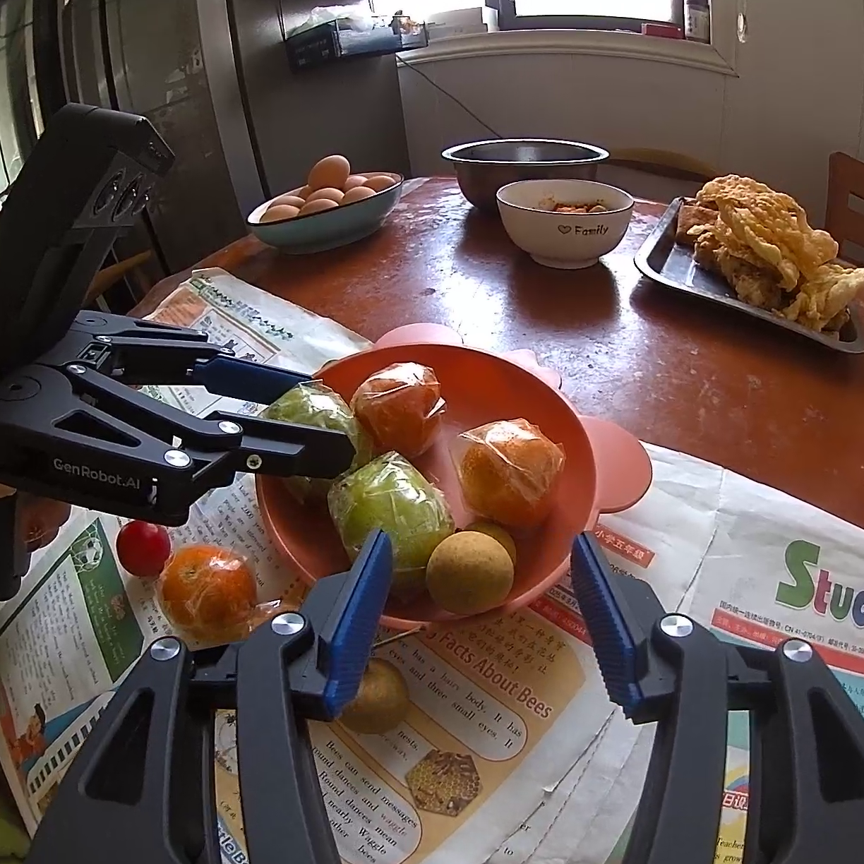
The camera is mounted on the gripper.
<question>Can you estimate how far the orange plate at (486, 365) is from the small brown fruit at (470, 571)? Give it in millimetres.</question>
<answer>It's about 120 millimetres.</answer>
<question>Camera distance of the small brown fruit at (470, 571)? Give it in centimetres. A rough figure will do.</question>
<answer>Looks like 12 centimetres.</answer>
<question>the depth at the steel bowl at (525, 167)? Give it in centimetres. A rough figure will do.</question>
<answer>About 36 centimetres from the camera.</answer>
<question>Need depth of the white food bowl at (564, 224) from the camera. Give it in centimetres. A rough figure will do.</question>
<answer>It's about 28 centimetres away.</answer>
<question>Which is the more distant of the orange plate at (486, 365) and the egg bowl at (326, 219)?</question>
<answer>Probably the egg bowl.</answer>
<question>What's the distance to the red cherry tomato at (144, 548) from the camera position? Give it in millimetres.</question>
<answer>Depth: 153 millimetres.</answer>
